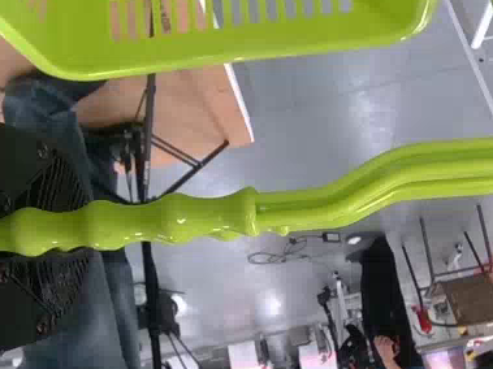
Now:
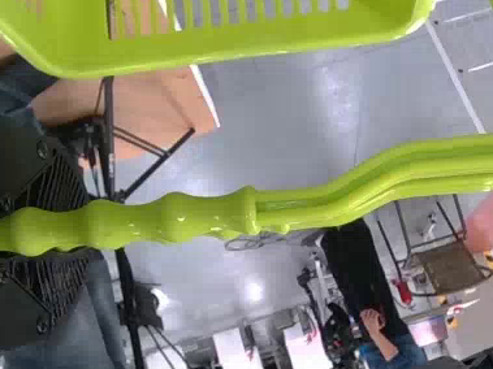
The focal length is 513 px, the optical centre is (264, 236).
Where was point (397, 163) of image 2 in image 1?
moved
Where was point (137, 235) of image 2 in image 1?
moved
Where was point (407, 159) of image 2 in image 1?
moved
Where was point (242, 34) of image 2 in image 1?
moved
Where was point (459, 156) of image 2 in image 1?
moved
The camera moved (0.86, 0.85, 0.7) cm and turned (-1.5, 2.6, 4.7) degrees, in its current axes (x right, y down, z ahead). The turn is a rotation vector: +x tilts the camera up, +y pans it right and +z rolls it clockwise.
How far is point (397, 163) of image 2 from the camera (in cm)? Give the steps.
Same point in image 1: it moved, so can't triangulate
Depth by eye: about 15.2 cm
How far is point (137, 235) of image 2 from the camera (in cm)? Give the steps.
Same point in image 1: it moved, so can't triangulate
Depth by eye: about 15.6 cm
